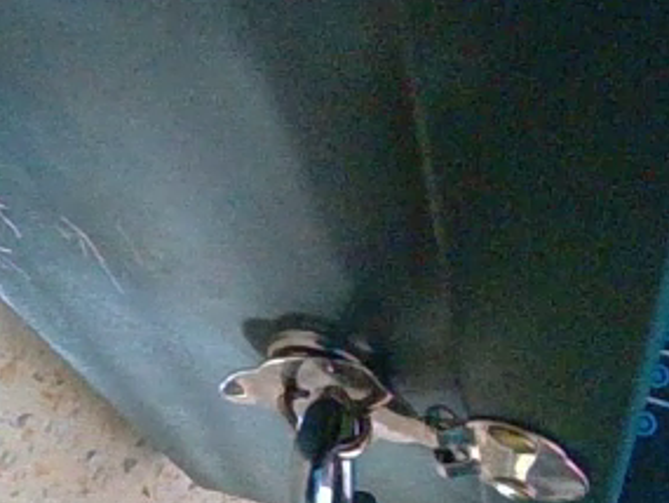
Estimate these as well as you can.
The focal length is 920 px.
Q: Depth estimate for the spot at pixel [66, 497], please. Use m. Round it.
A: 0.16 m
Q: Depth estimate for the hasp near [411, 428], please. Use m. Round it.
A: 0.10 m
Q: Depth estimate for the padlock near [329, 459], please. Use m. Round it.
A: 0.09 m
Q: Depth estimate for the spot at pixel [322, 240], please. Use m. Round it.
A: 0.07 m
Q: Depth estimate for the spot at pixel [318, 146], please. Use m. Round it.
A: 0.06 m
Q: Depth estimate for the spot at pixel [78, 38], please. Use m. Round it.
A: 0.06 m
